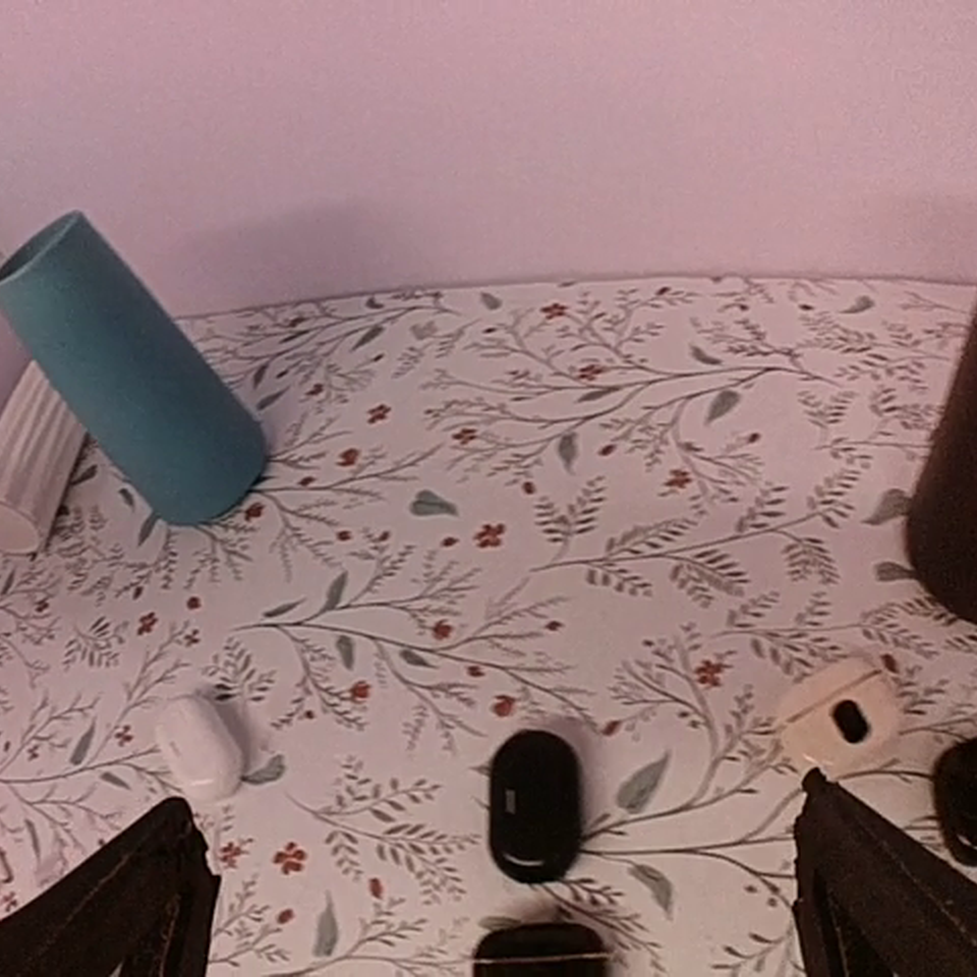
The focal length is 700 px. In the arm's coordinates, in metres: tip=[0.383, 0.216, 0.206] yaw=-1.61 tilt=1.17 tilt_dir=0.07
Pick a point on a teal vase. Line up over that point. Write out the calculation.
Teal vase: pixel (102, 336)
Going straight down, the gripper lands at: (630, 925)
Offset right in the picture ≈ -0.234 m
Offset up in the picture ≈ 0.270 m
Picture right, in the arm's axes = (cos(yaw), sin(yaw)) = (cos(-1.61), sin(-1.61)) = (-0.039, -0.999)
Picture up, in the arm's axes = (-sin(yaw), cos(yaw)) = (0.999, -0.039)
Move = offset right × picture right + offset up × picture up = -0.234 × (-0.039, -0.999) + 0.270 × (0.999, -0.039) = (0.279, 0.223) m
New position = tip + move = (0.383, 0.216) + (0.279, 0.223) = (0.662, 0.439) m
Distance to move = √(0.279² + 0.223²) = 0.357 m
Lined up to begin with (within 0.02 m)? 0.357 ≥ 0.02, so no
